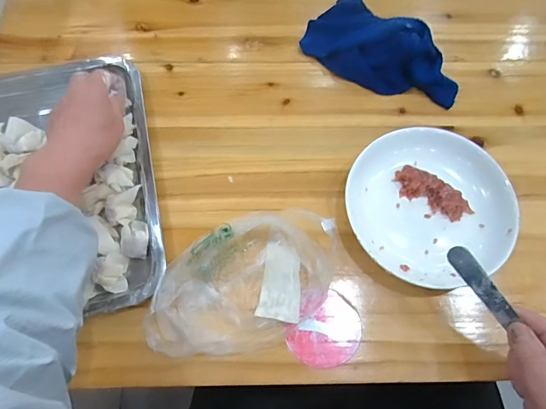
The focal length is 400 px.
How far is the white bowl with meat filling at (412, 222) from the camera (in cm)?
43.4
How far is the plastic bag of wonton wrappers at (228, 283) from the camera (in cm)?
38.9
